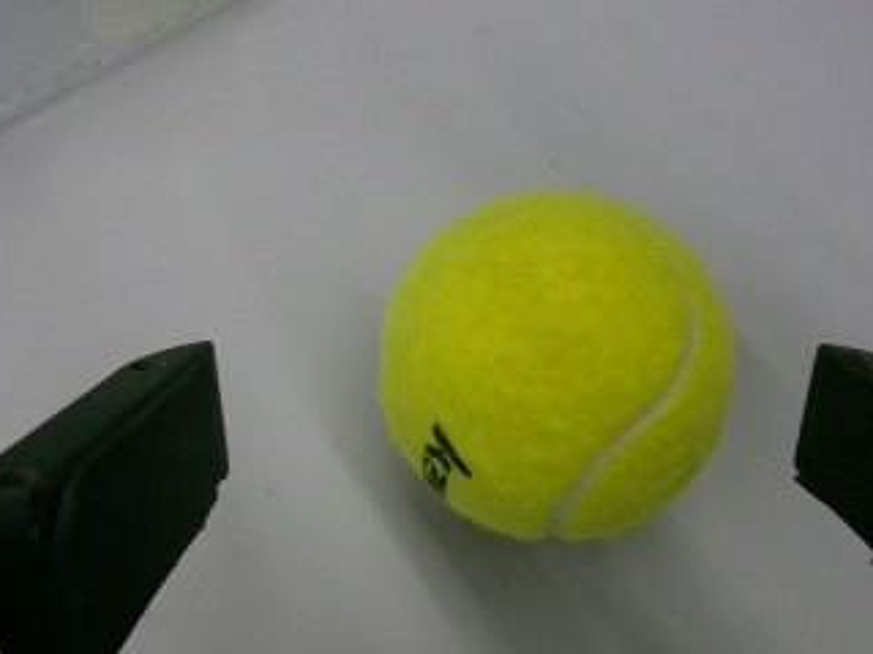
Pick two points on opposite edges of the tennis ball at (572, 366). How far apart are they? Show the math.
True size ≈ 5.7 cm
Endpoints: (380, 366), (732, 366)
Size in the image = 732 - 380 = 352 px
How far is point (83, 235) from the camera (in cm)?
16.9
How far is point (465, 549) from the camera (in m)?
0.14
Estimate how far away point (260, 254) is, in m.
0.16
